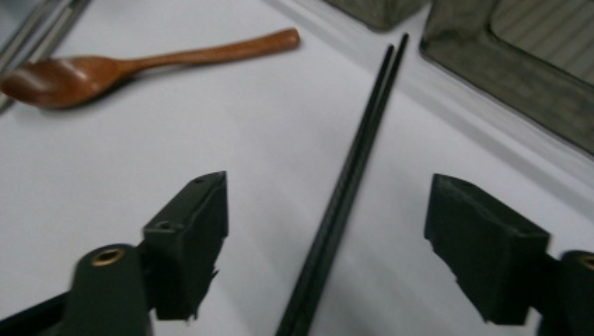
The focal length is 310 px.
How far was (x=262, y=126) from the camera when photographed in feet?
0.564

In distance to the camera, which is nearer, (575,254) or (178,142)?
(575,254)

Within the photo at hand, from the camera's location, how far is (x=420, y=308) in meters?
0.119

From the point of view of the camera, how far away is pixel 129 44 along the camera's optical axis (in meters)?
0.221

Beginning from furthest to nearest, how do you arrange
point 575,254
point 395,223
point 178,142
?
point 178,142, point 395,223, point 575,254

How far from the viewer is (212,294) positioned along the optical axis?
129 mm

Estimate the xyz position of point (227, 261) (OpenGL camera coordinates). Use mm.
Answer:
(-31, -41, -135)

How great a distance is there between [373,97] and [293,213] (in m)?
0.083

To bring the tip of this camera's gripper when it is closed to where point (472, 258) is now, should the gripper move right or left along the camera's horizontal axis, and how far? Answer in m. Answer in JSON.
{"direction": "right", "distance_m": 0.035}

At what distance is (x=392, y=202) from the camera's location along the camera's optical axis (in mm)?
142

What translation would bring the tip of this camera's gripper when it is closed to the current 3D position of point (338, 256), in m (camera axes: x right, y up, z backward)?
(0.009, -0.032, -0.020)

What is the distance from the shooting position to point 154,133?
0.177 m

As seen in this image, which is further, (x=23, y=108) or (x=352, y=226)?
(x=23, y=108)

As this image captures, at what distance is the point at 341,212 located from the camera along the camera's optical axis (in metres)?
0.140

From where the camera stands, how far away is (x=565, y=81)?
13.5cm

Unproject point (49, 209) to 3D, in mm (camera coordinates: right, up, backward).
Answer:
(-129, -22, -157)

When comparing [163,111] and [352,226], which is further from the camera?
[163,111]

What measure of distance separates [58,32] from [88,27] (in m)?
0.021

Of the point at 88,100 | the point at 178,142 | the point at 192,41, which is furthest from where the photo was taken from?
the point at 192,41

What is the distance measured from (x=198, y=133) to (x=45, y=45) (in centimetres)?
15.4

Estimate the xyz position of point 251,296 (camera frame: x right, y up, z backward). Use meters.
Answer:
(-0.019, -0.054, -0.127)

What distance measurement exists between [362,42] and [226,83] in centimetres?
9.2

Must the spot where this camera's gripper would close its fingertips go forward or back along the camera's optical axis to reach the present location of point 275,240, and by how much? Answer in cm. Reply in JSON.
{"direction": "forward", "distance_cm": 2.6}

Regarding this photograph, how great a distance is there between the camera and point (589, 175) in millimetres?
140

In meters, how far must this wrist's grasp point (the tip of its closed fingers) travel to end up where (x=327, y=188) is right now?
0.037

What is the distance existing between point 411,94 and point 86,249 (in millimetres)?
187

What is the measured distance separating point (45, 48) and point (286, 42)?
178mm
